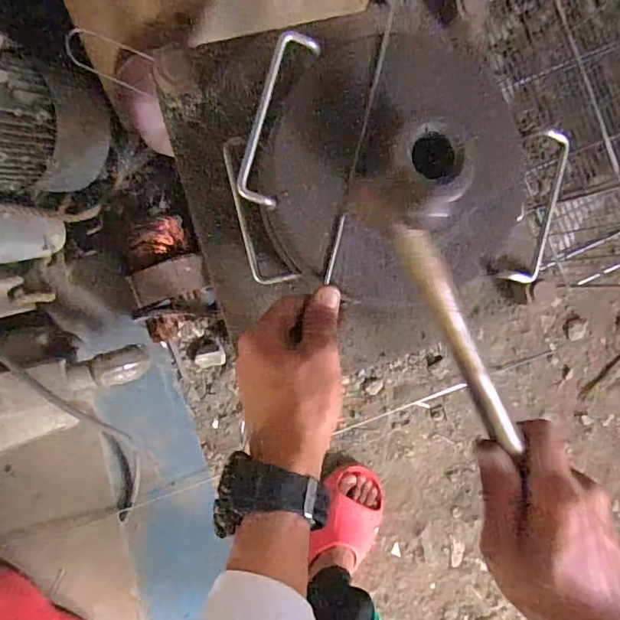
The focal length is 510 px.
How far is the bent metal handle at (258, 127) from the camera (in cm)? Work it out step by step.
Endpoints: (303, 34), (253, 203)
Real size: about 11.8 cm
Apparent size = sqrt((303 - 253)^2 + (203 - 34)^2) = 176 px
Depth = focal length * real size / apparent size = 510 * 11.8 / 176 = 34.2 cm
